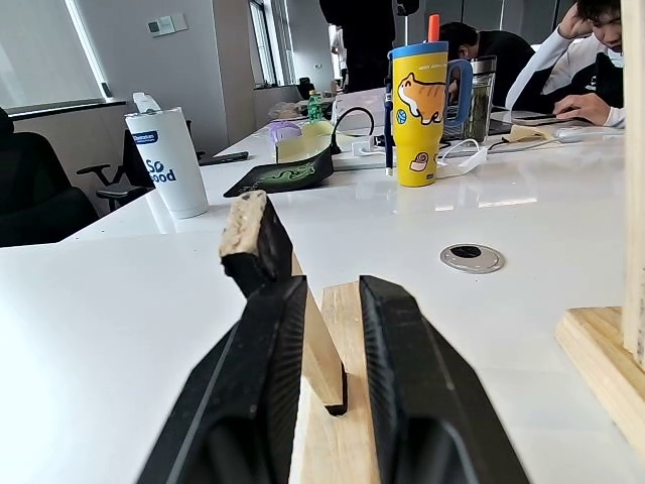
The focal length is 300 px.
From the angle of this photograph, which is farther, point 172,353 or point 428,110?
point 428,110

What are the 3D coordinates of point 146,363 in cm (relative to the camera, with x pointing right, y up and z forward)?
(-14.2, -7.7, 23.7)

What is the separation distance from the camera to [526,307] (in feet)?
0.791

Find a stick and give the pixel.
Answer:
(253, 237)

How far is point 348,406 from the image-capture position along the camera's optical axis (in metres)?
0.168

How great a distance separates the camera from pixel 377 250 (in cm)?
35.1

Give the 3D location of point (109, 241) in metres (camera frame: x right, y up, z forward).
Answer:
(-0.344, 0.036, 0.479)

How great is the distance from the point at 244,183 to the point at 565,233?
0.608 metres

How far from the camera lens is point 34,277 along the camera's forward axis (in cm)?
39.5

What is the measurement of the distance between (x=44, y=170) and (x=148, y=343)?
1490mm

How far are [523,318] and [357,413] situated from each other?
0.497 feet

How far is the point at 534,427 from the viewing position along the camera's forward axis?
0.162m

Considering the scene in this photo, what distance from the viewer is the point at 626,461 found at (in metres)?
0.141

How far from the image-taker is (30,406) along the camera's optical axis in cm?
21.4

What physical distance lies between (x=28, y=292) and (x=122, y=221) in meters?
0.234

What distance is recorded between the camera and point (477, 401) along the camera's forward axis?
55 mm

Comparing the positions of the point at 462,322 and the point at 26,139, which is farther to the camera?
the point at 26,139

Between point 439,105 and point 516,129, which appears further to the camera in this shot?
point 516,129
